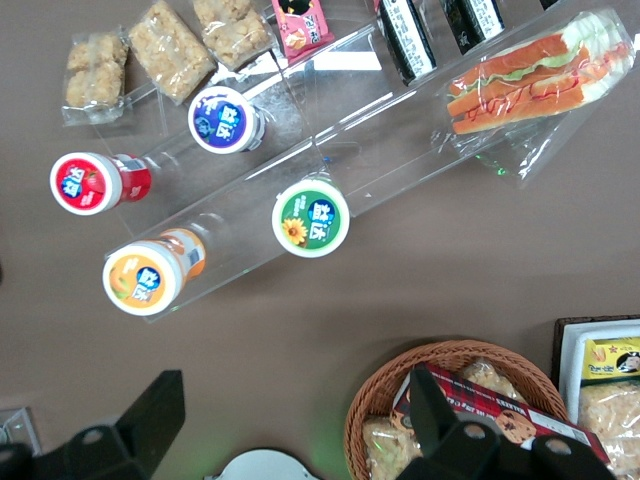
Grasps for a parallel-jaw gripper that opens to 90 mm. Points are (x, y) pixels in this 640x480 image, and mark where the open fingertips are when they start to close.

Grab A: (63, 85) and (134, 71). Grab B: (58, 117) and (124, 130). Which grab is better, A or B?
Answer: A

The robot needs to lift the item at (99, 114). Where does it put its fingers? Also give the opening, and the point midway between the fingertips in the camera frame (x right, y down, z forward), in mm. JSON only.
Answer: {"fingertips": [[63, 83], [134, 78]], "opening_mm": 87, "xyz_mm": [-271, -192, 458]}

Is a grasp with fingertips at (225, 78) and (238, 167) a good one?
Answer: Yes

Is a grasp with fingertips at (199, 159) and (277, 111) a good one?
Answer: Yes

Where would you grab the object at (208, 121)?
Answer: [[218, 163], [242, 82]]

